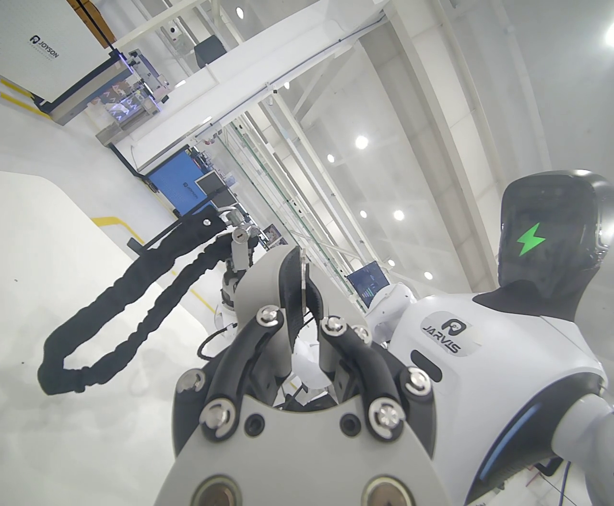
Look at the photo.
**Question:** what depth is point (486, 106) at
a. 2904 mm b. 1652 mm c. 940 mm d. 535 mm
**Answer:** a.

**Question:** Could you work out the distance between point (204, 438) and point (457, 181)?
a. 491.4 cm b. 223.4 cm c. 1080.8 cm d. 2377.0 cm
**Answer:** a.

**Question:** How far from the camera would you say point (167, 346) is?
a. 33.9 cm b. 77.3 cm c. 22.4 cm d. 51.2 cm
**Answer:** d.

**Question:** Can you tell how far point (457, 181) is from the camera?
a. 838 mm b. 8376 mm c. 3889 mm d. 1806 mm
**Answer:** c.

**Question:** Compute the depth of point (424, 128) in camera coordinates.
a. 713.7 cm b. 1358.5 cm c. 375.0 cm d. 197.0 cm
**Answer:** c.

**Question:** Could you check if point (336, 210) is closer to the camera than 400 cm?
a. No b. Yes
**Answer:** a.

